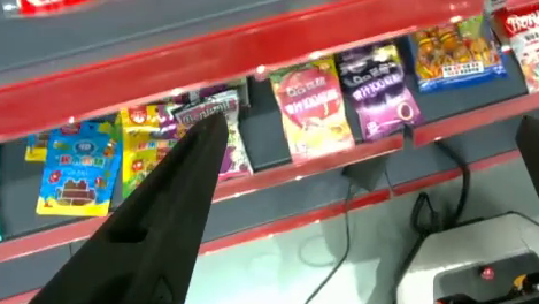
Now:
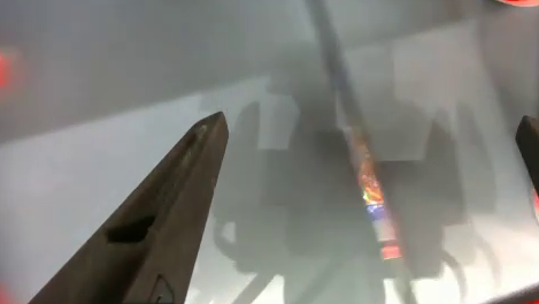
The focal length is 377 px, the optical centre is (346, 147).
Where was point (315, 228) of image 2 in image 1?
out of view
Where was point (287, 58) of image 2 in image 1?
out of view
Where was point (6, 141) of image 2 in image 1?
out of view
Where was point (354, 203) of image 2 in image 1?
out of view
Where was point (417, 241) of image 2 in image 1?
out of view
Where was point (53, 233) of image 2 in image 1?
out of view
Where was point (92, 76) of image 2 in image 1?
out of view
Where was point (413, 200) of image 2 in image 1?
out of view
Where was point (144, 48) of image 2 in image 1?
out of view
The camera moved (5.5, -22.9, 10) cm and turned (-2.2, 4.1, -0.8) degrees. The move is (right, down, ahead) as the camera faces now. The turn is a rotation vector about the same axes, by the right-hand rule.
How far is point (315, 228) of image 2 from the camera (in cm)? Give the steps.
Match in image 1: out of view, so can't triangulate
Depth: about 17.8 cm
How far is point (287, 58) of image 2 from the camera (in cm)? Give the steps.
Match in image 1: out of view, so can't triangulate
Depth: about 19.9 cm
